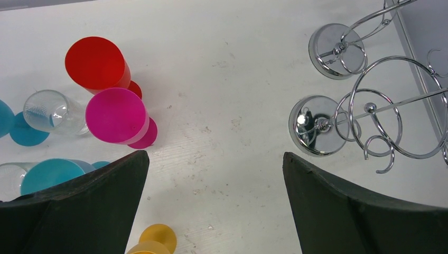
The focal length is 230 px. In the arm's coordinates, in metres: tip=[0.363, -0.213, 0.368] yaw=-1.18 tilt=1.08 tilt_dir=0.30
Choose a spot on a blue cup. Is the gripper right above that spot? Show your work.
Blue cup: at (55, 171)
Where the gripper would land: (193, 167)
Offset right in the picture ≈ -0.195 m
Offset up in the picture ≈ -0.012 m
Picture right, in the arm's axes = (cos(yaw), sin(yaw)) = (cos(-1.18), sin(-1.18)) = (0.381, -0.925)
Picture up, in the arm's axes = (-sin(yaw), cos(yaw)) = (0.925, 0.381)
Move = offset right × picture right + offset up × picture up = -0.195 × (0.381, -0.925) + (-0.012) × (0.925, 0.381) = (-0.085, 0.176) m
Target = tip + move = (0.363, -0.213) + (-0.085, 0.176) = (0.278, -0.037) m
Length of the move = √((-0.085)² + 0.176²) = 0.195 m
Lined up (within 0.02 m)? 0.195 ≥ 0.02, so no
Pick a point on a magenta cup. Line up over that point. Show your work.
Magenta cup: at (120, 124)
Where the gripper would land: (193, 167)
Offset right in the picture ≈ -0.115 m
Offset up in the picture ≈ 0.057 m
Picture right, in the arm's axes = (cos(yaw), sin(yaw)) = (cos(-1.18), sin(-1.18)) = (0.381, -0.925)
Picture up, in the arm's axes = (-sin(yaw), cos(yaw)) = (0.925, 0.381)
Move = offset right × picture right + offset up × picture up = -0.115 × (0.381, -0.925) + 0.057 × (0.925, 0.381) = (0.009, 0.128) m
Target = tip + move = (0.363, -0.213) + (0.009, 0.128) = (0.372, -0.085) m
Length of the move = √(0.009² + 0.128²) = 0.128 m
Lined up before moving (within 0.02 m)? 0.128 ≥ 0.02, so no
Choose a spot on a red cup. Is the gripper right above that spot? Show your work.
Red cup: at (97, 68)
Where the gripper would land: (193, 167)
Offset right in the picture ≈ -0.155 m
Offset up in the picture ≈ 0.140 m
Picture right, in the arm's axes = (cos(yaw), sin(yaw)) = (cos(-1.18), sin(-1.18)) = (0.381, -0.925)
Picture up, in the arm's axes = (-sin(yaw), cos(yaw)) = (0.925, 0.381)
Move = offset right × picture right + offset up × picture up = -0.155 × (0.381, -0.925) + 0.140 × (0.925, 0.381) = (0.070, 0.197) m
Target = tip + move = (0.363, -0.213) + (0.070, 0.197) = (0.433, -0.016) m
Length of the move = √(0.070² + 0.197²) = 0.209 m
Lined up (within 0.02 m)? 0.209 ≥ 0.02, so no
